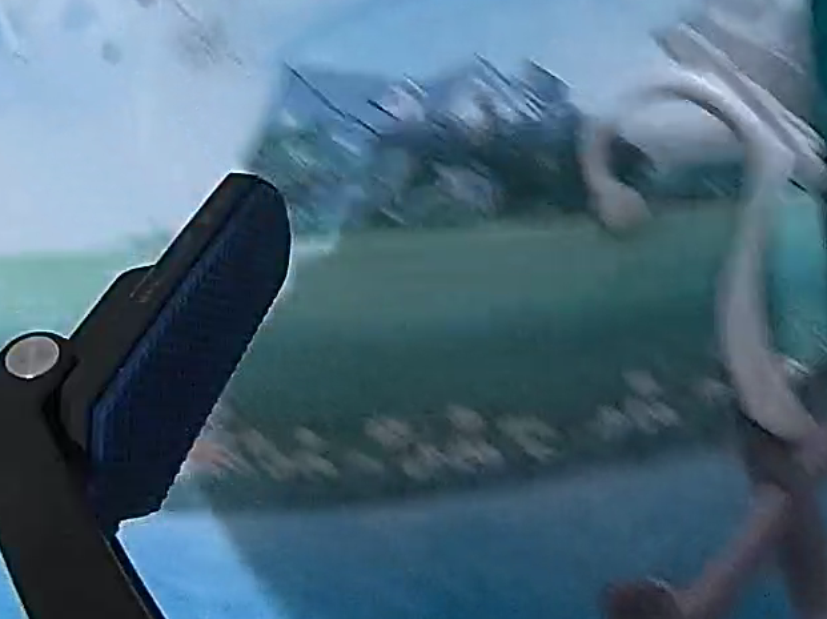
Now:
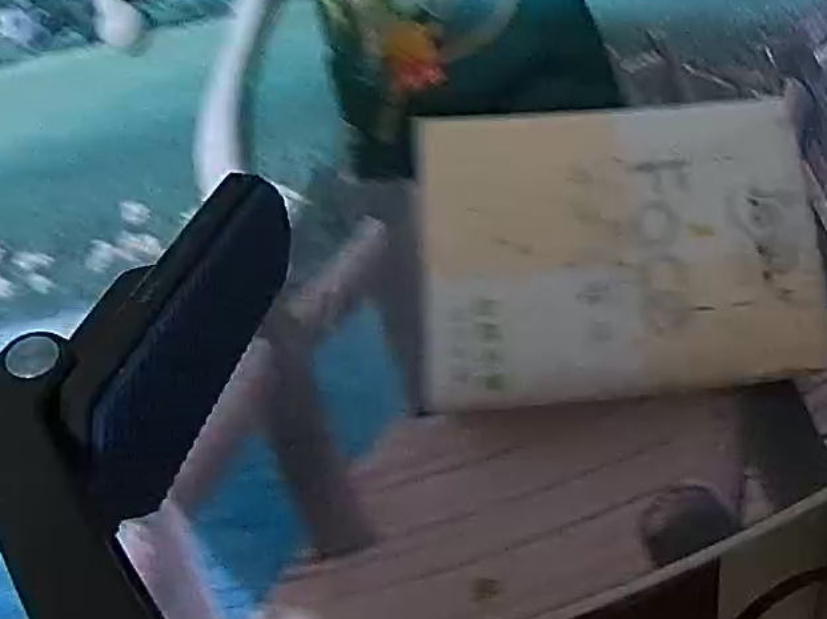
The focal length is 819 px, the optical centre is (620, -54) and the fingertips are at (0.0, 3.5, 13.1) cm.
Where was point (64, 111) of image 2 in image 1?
[550, 282]
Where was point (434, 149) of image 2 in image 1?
out of view
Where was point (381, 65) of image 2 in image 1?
out of view
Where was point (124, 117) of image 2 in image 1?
[624, 293]
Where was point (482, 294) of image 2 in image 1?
out of view
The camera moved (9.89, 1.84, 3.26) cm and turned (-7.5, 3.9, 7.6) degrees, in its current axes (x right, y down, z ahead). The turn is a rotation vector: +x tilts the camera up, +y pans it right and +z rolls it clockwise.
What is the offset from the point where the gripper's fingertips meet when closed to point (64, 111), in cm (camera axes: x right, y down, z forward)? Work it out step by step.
Match in image 1: (550, 282)
Lens distortion: too large to triangulate
Estimated depth: about 14.2 cm
Right of the camera: about -11.8 cm
Down from the camera: about 3.5 cm
From the fingertips = (right, down, depth) - fingertips = (-11.8, 3.5, 14.2) - (0.0, 3.5, 13.1) = (-11.8, 0.0, 1.1) cm
Is that point where the fingertips would close? no
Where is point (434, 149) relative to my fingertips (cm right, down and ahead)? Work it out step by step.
Match in image 1: out of view, so can't triangulate
Estimated depth: about 12.4 cm
Right of the camera: about -2.9 cm
Down from the camera: about 3.2 cm
From the fingertips = (right, down, depth) - fingertips = (-2.9, 3.2, 12.4) - (0.0, 3.5, 13.1) = (-2.9, -0.3, -0.7) cm
Is that point where the fingertips would close? maybe
